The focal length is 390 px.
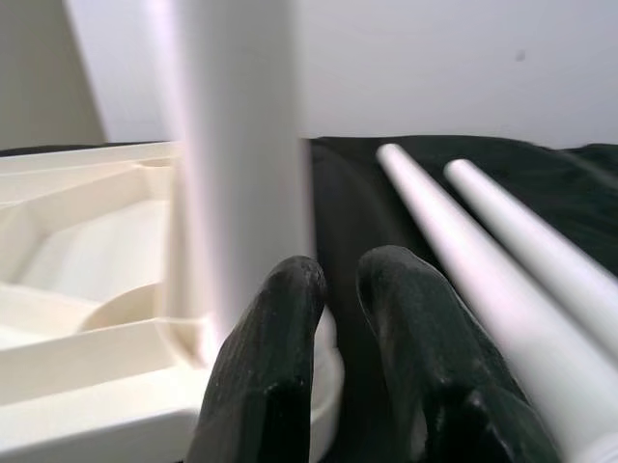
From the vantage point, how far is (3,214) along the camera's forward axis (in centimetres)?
29.5

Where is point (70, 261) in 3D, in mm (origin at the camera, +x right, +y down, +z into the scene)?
(-163, 24, 267)

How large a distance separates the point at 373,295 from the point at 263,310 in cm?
2.6

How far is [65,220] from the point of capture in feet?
0.998

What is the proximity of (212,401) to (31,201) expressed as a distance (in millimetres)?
322

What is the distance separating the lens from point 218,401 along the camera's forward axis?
0.202 ft

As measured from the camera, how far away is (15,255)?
27.2cm

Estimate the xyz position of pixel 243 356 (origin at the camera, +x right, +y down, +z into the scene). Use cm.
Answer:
(-1.1, 2.2, 6.5)

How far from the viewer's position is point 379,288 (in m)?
0.082

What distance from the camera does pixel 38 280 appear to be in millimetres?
251

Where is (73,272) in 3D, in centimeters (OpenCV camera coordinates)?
(-15.6, 3.0, 25.7)

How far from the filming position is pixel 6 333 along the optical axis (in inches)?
7.98

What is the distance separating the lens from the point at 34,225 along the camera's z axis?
0.295 metres

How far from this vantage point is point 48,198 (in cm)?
31.0
